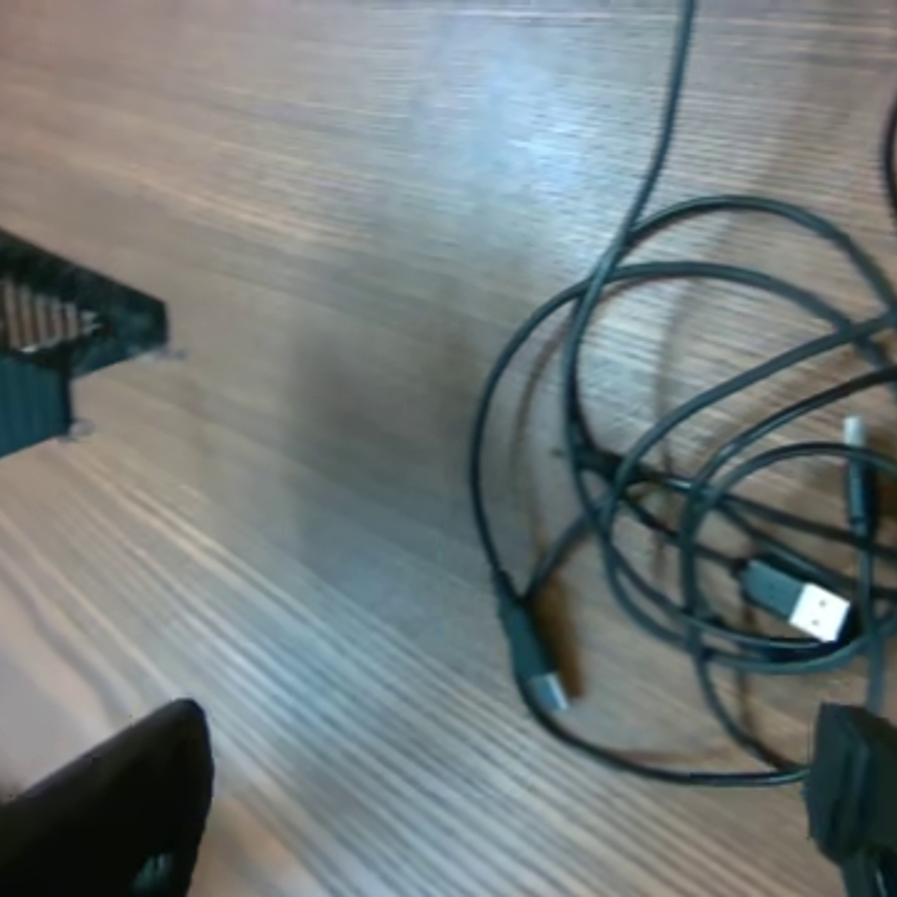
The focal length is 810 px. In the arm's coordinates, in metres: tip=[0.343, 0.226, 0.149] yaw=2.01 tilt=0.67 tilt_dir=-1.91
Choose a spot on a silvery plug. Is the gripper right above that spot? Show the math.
Silvery plug: at (821, 606)
Where the gripper would land: (789, 586)
Offset right in the picture ≈ 0.009 m
Offset up in the picture ≈ -0.004 m
Picture right, in the arm's axes = (cos(yaw), sin(yaw)) = (cos(2.01), sin(2.01)) = (-0.425, 0.905)
Picture up, in the arm's axes = (-sin(yaw), cos(yaw)) = (-0.905, -0.425)
Move = offset right × picture right + offset up × picture up = 0.009 × (-0.425, 0.905) + (-0.004) × (-0.905, -0.425) = (0.000, 0.010) m
New position = tip + move = (0.343, 0.226) + (0.000, 0.010) = (0.343, 0.236) m
Distance to move = √(0.000² + 0.010²) = 0.010 m
Lined up (within 0.02 m)? 0.010 < 0.02, so yes
